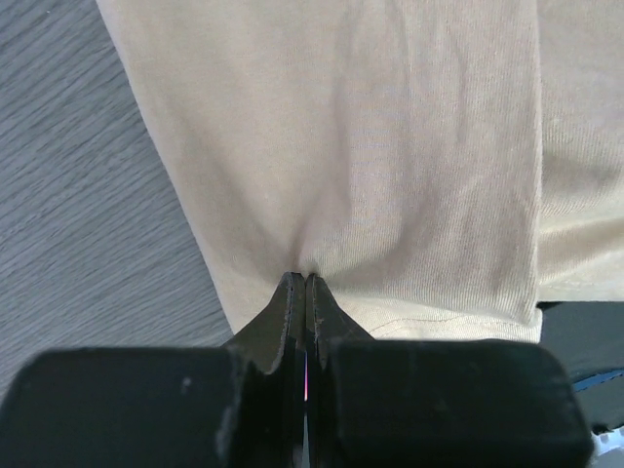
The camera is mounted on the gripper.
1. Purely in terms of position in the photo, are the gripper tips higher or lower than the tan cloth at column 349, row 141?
lower
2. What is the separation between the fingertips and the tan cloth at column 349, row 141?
0.056 m
